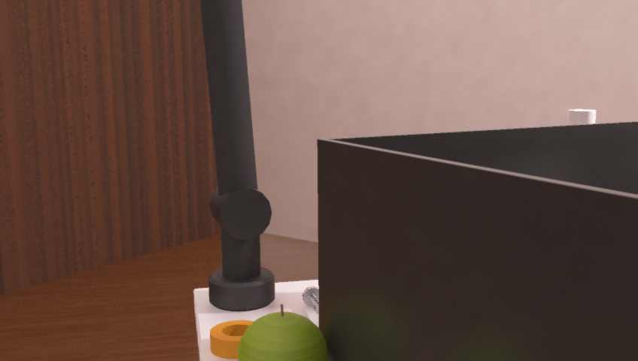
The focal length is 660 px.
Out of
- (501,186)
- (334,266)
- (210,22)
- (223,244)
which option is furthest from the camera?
(223,244)

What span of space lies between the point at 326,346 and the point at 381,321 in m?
0.088

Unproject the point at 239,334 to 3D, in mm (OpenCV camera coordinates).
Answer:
(-84, 162, 700)

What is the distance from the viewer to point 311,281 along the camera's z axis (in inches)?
35.52

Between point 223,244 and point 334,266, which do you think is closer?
point 334,266

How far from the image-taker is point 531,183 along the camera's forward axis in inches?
13.87

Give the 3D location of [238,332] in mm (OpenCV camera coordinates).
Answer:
(-85, 161, 700)

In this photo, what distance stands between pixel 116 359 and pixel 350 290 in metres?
2.483

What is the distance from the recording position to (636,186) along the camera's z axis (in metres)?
0.760

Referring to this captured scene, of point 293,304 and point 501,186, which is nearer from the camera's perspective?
point 501,186

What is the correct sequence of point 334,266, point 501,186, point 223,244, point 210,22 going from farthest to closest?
point 223,244 → point 210,22 → point 334,266 → point 501,186

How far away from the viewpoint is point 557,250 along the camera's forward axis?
0.340 m

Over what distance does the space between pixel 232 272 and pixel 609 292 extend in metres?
0.545

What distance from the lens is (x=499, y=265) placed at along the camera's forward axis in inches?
14.94

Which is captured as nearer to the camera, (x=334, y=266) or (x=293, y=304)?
(x=334, y=266)

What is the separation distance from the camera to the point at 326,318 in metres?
0.588

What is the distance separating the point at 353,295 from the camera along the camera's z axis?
53.8 centimetres

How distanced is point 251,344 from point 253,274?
0.257 m

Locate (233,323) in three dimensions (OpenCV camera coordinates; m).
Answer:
(-0.090, 0.151, 0.700)

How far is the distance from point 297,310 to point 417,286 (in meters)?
0.359

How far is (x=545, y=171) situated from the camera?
693 millimetres

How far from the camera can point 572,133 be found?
27.66 inches

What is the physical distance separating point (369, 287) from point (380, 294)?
0.015 meters
